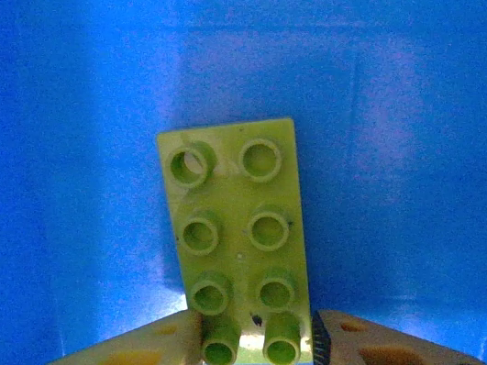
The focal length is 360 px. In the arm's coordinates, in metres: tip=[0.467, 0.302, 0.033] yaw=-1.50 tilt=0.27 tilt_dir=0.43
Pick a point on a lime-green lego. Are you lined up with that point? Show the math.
Lime-green lego: at (230, 174)
Where the gripper would land: (259, 329)
Offset right in the image ≈ -0.005 m
Offset up in the image ≈ 0.041 m
Image right, in the arm's axes = (cos(yaw), sin(yaw)) = (cos(-1.50), sin(-1.50)) = (0.071, -0.997)
Image up, in the arm's axes = (-sin(yaw), cos(yaw)) = (0.997, 0.071)
Move = offset right · image right + offset up · image up = -0.005 · (0.071, -0.997) + 0.041 · (0.997, 0.071) = (0.041, 0.008) m
Goal = tip + move = (0.467, 0.302) + (0.041, 0.008) = (0.508, 0.310) m
Distance to move = √(0.041² + 0.008²) = 0.042 m
Lined up (within 0.02 m)? 0.042 ≥ 0.02, so no
